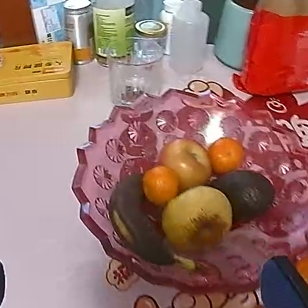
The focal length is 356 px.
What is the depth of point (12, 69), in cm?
53.5
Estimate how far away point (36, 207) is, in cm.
42.2
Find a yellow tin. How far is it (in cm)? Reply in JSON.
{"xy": [18, 74], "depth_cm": 52.9}
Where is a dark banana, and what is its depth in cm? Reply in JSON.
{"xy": [139, 230], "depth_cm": 32.5}
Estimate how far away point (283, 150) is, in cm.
41.1
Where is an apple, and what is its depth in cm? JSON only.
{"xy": [187, 163], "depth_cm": 39.1}
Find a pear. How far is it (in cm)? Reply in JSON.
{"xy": [197, 218], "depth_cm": 33.6}
